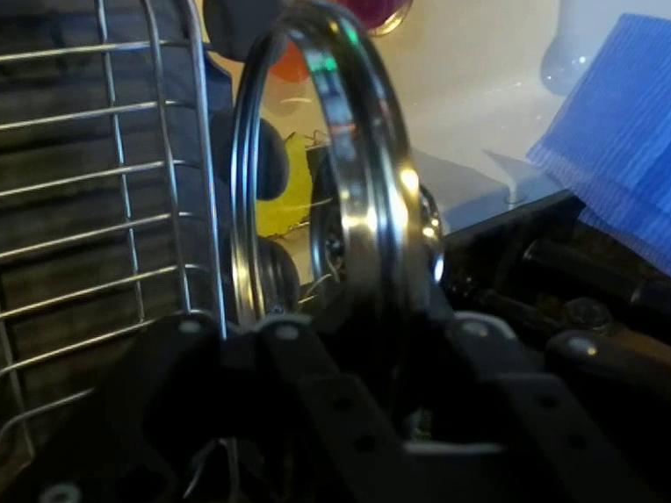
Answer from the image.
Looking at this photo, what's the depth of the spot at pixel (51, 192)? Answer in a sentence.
Judging by eye, the spot at pixel (51, 192) is 317 millimetres from the camera.
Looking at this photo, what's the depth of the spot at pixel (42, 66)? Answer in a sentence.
Judging by eye, the spot at pixel (42, 66) is 298 millimetres from the camera.
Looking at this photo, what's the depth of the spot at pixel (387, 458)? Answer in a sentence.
Judging by eye, the spot at pixel (387, 458) is 87 millimetres from the camera.
